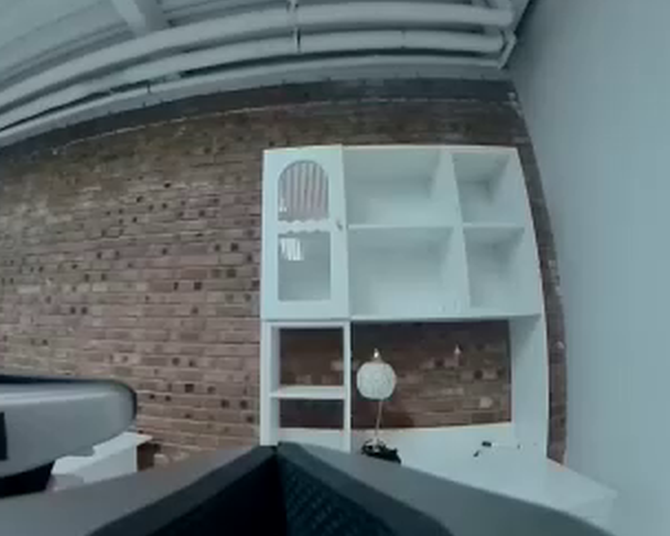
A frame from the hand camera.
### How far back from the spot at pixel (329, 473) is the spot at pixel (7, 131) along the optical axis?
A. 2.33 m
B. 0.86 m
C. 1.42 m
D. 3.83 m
C.

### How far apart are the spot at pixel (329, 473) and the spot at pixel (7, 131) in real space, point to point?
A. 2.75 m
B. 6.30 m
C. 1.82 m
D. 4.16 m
A.

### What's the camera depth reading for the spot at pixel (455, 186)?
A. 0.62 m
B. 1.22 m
B.

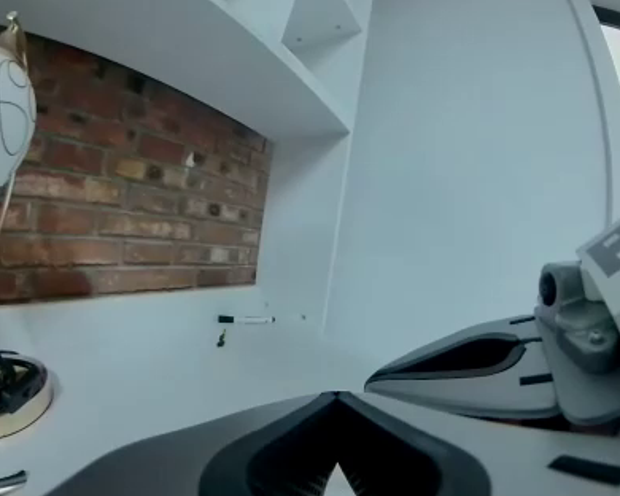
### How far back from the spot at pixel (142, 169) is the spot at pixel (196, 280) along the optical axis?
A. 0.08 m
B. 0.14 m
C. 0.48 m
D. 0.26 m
B.

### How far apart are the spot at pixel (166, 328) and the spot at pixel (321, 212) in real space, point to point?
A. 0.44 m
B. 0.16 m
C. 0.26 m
A.

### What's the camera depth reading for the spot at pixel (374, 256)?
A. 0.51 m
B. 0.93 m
A.

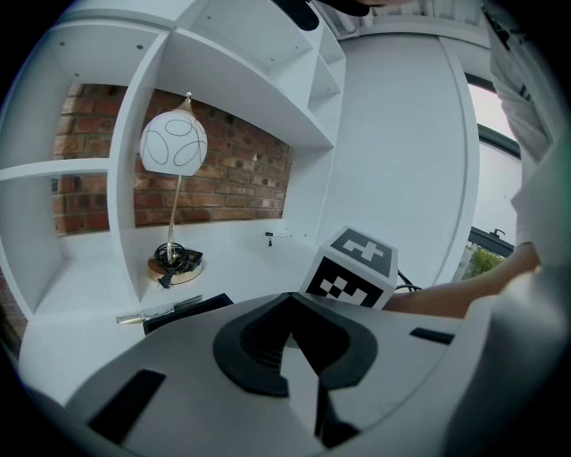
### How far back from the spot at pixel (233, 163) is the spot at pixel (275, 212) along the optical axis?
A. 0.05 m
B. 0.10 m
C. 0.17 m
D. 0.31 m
D.

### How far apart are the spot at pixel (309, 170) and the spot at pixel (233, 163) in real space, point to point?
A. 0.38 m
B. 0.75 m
A.

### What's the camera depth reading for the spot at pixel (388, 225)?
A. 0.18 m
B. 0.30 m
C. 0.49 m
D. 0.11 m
C.

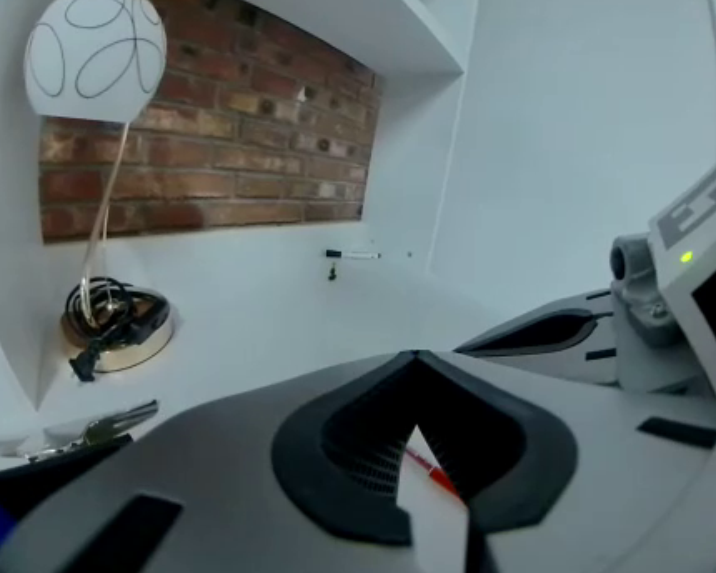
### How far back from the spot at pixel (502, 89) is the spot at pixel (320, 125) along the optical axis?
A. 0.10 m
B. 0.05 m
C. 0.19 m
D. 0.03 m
C.

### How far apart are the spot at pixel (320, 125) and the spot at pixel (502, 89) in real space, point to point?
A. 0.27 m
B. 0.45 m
B.

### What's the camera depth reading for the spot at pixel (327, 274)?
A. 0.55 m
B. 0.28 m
A.

